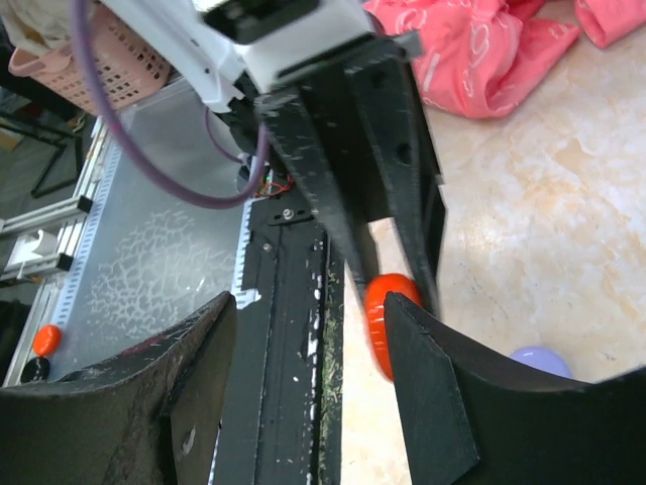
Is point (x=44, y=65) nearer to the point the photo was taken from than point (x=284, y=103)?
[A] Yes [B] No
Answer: B
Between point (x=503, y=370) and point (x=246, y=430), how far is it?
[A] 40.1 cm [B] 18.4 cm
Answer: A
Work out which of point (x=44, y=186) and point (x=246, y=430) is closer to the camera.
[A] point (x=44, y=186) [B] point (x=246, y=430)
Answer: B
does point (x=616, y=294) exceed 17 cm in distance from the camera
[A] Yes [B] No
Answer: A
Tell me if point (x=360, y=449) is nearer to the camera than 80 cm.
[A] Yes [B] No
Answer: A
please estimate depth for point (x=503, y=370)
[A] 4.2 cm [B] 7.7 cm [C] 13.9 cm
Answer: B
